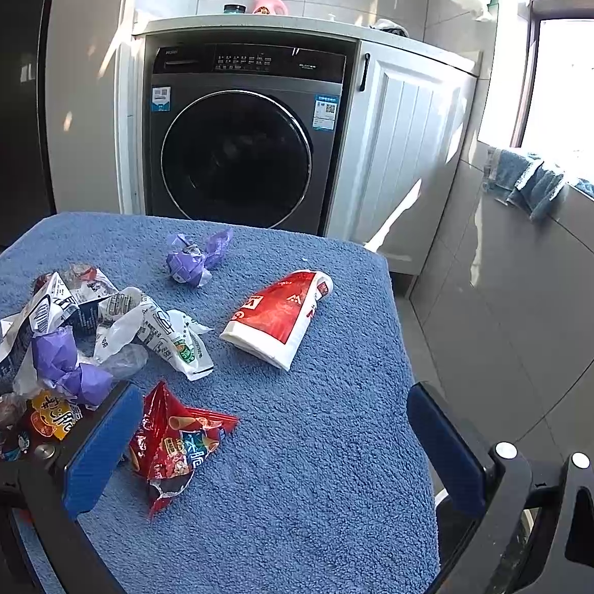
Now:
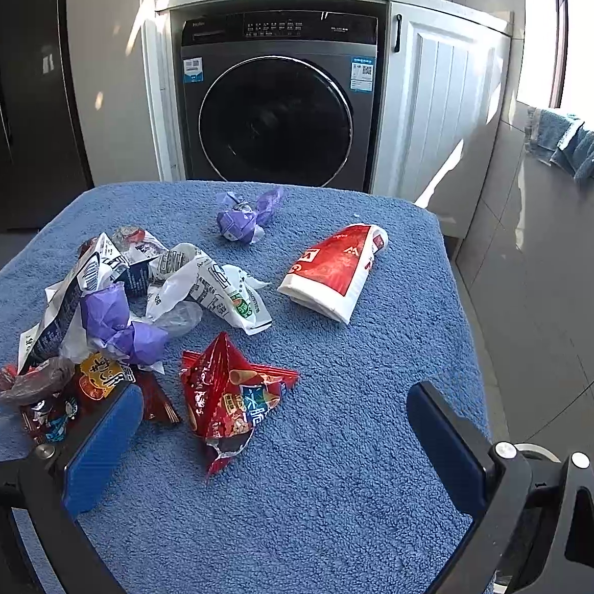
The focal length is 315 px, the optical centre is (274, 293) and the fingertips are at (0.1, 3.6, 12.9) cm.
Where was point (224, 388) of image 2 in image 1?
[164, 433]
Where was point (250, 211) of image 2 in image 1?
[198, 254]
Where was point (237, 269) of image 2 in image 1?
[181, 314]
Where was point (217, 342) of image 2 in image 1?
[157, 391]
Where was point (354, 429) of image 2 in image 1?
[292, 472]
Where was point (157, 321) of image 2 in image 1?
[104, 362]
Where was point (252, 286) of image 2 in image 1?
[196, 332]
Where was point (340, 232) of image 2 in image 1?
[284, 279]
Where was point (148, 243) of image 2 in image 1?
[100, 282]
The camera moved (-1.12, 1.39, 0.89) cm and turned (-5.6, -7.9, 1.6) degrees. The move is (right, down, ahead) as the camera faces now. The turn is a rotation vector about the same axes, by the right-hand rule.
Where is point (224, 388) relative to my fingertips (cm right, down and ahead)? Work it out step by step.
Same point in image 1: (164, 433)
Lens distortion: too large to triangulate
Depth ≈ 16.8 cm
Right of the camera ≈ -2.8 cm
Down from the camera ≈ 5.3 cm
Offset = (right, down, depth) - fingertips = (-2.8, 5.3, 16.8) - (0.1, 3.6, 12.9) = (-2.9, 1.7, 3.9) cm
Would the fingertips close on that exact spot? no
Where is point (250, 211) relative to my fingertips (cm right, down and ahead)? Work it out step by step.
Same point in image 1: (198, 254)
Lens distortion: too large to triangulate
Depth ≈ 33.6 cm
Right of the camera ≈ -2.7 cm
Down from the camera ≈ -9.1 cm
Offset = (right, down, depth) - fingertips = (-2.7, -9.1, 33.6) - (0.1, 3.6, 12.9) = (-2.8, -12.7, 20.7) cm
Would the fingertips close on that exact spot? no
